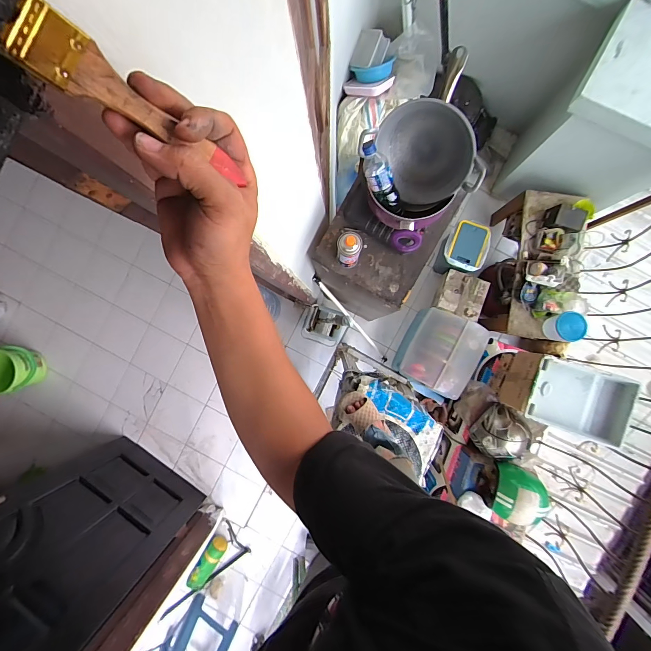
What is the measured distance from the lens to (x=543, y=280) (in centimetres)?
177.6

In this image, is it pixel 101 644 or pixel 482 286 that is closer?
pixel 101 644

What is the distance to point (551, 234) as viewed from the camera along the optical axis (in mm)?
1762

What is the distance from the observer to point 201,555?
215.8cm

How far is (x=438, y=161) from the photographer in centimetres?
87.3

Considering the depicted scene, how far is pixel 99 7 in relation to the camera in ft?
0.707

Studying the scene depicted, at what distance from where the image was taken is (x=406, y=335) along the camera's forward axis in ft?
6.909

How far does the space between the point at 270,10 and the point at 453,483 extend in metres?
2.106

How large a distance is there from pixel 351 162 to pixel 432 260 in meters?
0.740

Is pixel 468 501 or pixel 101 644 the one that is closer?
pixel 101 644

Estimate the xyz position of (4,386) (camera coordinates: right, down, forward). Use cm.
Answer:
(-192.3, 36.4, 200.9)

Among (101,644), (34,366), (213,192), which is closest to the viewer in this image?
(213,192)

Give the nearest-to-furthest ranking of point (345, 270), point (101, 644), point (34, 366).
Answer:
1. point (345, 270)
2. point (101, 644)
3. point (34, 366)

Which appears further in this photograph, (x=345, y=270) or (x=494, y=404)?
(x=494, y=404)

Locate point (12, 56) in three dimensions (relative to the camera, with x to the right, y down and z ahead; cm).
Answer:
(-14.8, -12.8, 15.9)

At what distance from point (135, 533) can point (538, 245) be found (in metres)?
2.578

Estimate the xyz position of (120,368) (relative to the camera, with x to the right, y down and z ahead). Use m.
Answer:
(-1.356, 0.281, 2.218)

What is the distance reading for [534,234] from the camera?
1.782 meters

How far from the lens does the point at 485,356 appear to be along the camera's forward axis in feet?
6.250

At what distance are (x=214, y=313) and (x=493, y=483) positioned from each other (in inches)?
79.71

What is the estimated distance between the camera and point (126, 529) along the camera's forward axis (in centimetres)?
171.7

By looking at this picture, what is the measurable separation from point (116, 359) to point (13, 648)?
144.8 centimetres

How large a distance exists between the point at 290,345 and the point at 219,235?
2.005 meters
